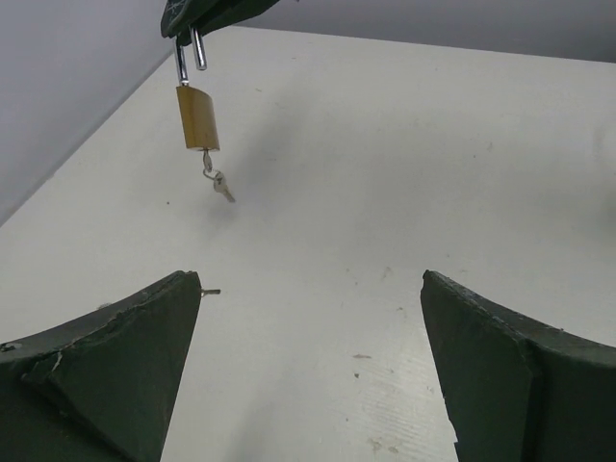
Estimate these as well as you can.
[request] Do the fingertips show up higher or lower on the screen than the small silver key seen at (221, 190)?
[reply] Lower.
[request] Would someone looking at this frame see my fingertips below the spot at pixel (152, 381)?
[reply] No.
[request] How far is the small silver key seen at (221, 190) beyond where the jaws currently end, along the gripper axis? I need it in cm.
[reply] 19.8 cm.
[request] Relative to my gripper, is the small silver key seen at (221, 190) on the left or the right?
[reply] Left.
